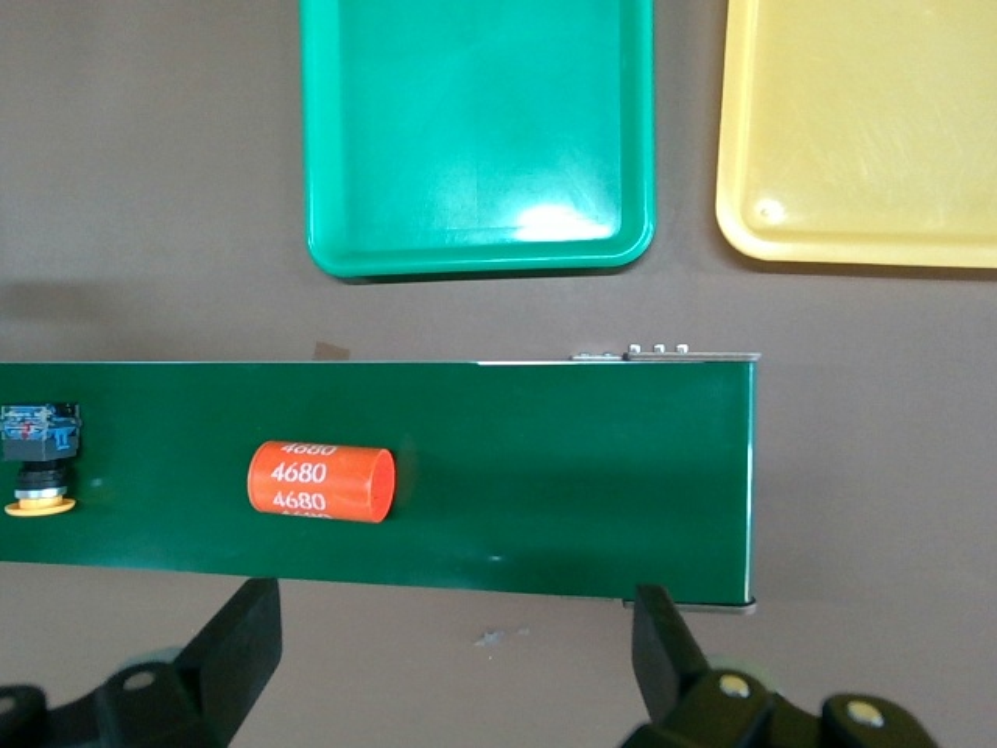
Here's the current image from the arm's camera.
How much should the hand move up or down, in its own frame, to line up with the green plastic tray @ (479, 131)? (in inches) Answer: up 8.2 in
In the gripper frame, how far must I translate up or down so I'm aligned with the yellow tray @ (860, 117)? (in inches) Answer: up 8.1 in
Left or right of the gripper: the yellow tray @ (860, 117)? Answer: right
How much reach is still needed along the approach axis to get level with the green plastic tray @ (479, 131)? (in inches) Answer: approximately 12.2 in
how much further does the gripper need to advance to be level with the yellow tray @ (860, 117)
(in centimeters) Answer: approximately 26.3 cm
